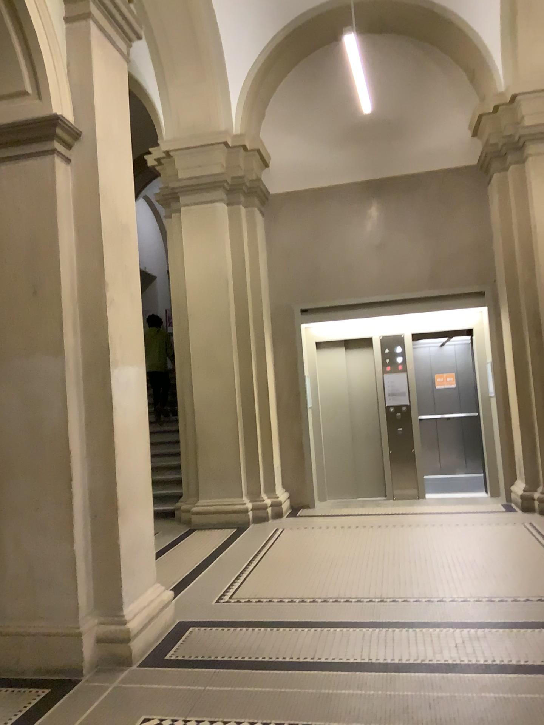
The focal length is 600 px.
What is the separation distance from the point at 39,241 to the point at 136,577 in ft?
7.21

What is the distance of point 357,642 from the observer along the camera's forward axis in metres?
3.50

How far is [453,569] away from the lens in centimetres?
458

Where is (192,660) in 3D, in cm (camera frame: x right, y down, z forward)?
(-44, 173, 341)

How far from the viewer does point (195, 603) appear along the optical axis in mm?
4398

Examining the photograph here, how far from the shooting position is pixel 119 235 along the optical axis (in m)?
3.82

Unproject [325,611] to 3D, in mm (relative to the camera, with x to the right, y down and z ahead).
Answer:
(371, 1736, 4059)

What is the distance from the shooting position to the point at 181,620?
13.3 ft

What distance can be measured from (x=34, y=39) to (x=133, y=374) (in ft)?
6.77

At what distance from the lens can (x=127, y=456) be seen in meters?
3.81

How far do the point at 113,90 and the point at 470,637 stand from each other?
404cm

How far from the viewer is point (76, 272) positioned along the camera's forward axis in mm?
3646

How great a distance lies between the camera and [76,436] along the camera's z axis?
3498 millimetres

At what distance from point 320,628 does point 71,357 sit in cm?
227

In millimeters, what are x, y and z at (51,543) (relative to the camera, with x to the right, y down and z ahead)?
(-1271, 1094, 3479)

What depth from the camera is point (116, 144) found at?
393 cm

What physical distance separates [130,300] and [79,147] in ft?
3.23

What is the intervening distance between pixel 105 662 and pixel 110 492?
947mm
